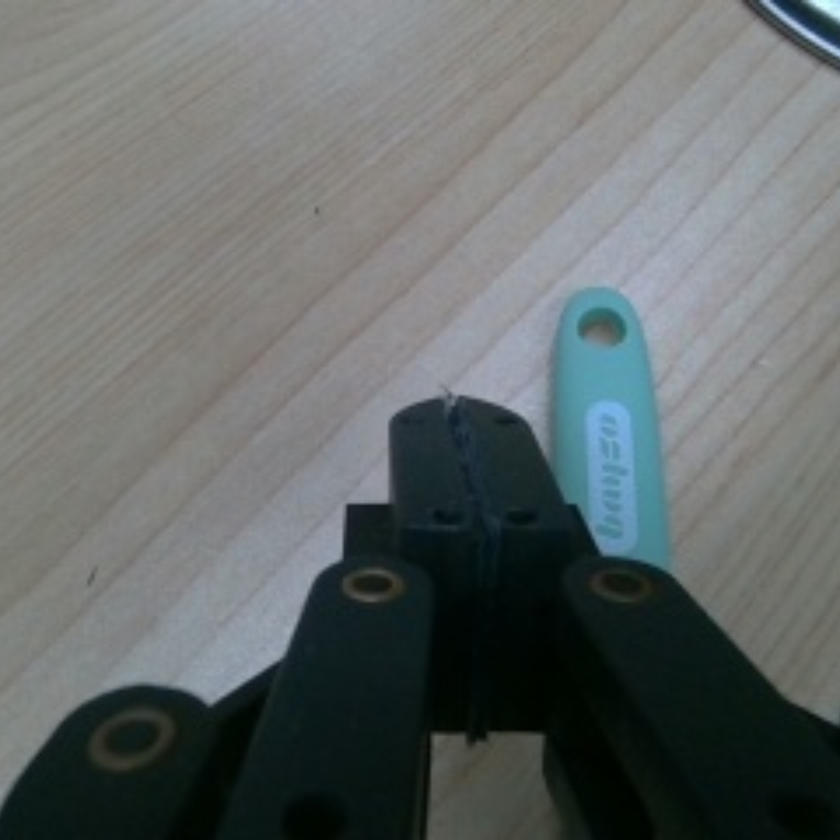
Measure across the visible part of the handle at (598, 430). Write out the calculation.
Physical size ≈ 1.8 cm
Opposite edges: (552, 435), (660, 425)
Size in the image = √((660 - 552)² + (435 - 425)²) = 108 px
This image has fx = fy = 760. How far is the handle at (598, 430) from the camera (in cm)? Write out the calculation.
Distance from the camera = focal length × physical size / size in the image = 760 × 1.8 / 108 = 12.7 cm
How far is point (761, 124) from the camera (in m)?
0.145
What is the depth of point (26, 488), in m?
0.139
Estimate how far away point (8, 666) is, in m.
0.128
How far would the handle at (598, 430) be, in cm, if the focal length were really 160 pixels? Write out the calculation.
Distance from the camera = focal length × physical size / size in the image = 160 × 1.8 / 108 = 2.7 cm
